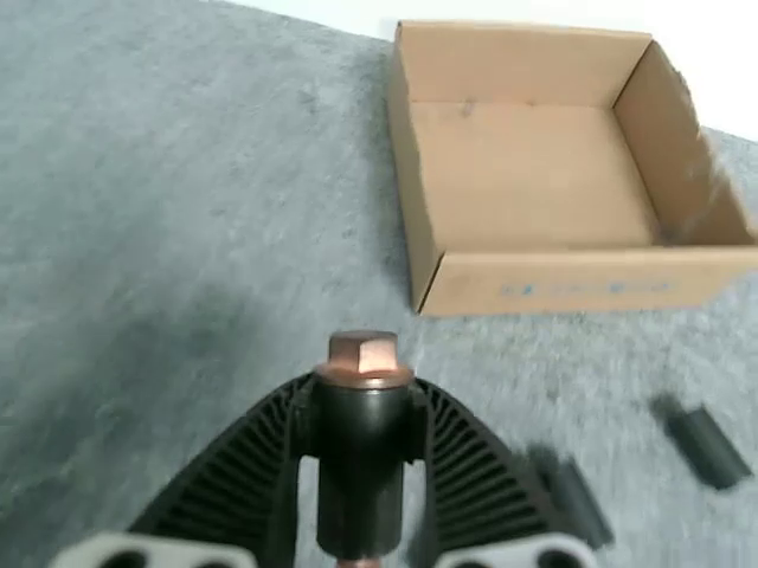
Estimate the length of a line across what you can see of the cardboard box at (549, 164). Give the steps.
True size ≈ 16.4 cm
Edge pixels: (397, 169), (716, 159)
Size in the image = √((716 - 397)² + (169 - 159)²) = 319 px
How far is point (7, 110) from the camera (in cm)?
29.0
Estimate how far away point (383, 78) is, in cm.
34.6
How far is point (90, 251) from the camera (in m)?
0.25
